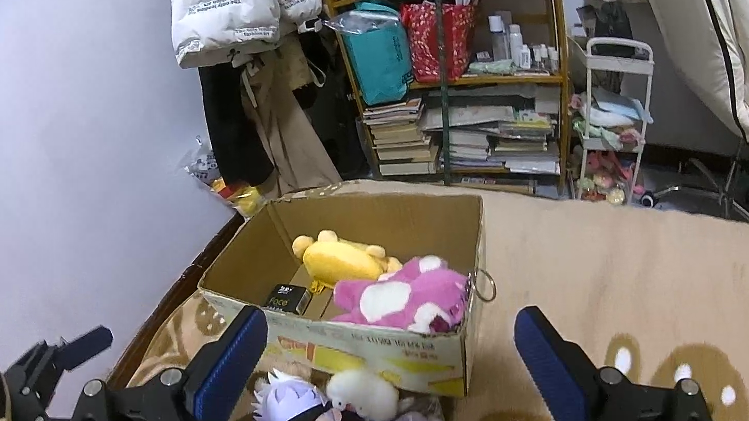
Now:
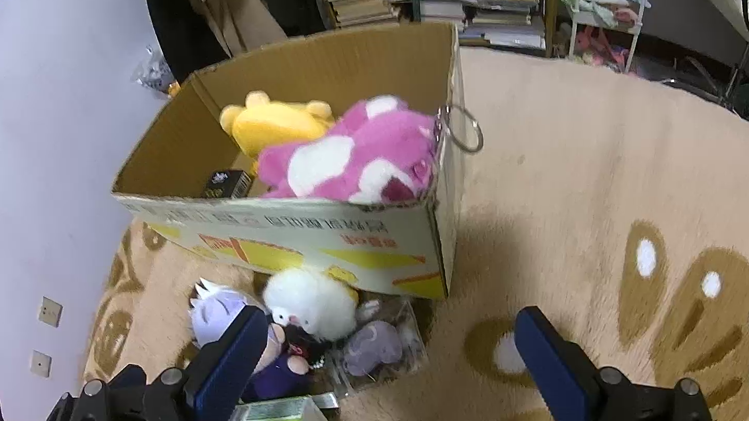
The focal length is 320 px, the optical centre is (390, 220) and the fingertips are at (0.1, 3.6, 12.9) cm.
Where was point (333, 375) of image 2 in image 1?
out of view
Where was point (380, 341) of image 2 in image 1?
out of view
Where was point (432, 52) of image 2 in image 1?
[465, 220]
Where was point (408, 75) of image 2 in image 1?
[446, 232]
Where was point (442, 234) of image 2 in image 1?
[468, 352]
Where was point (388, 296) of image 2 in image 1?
[421, 394]
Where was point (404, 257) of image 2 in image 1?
[440, 366]
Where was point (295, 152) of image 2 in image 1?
[365, 289]
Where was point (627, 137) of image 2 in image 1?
[615, 266]
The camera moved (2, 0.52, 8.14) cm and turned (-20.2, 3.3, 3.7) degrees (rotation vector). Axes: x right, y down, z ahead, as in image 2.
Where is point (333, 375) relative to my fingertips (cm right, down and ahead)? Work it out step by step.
Same point in image 1: out of view, so can't triangulate
Depth ≈ 19.8 cm
Right of the camera ≈ -3.9 cm
Down from the camera ≈ 10.6 cm
From the fingertips = (right, down, depth) - fingertips = (-3.9, 10.6, 19.8) - (0.1, 3.6, 12.9) = (-4.0, 7.0, 6.9) cm
Between the fingers? no
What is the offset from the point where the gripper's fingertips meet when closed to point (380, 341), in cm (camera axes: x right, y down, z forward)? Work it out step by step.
Same point in image 1: out of view, so can't triangulate
Depth ≈ 19.3 cm
Right of the camera ≈ -0.7 cm
Down from the camera ≈ 7.7 cm
From the fingertips = (right, down, depth) - fingertips = (-0.7, 7.7, 19.3) - (0.1, 3.6, 12.9) = (-0.8, 4.1, 6.4) cm
Between the fingers? no
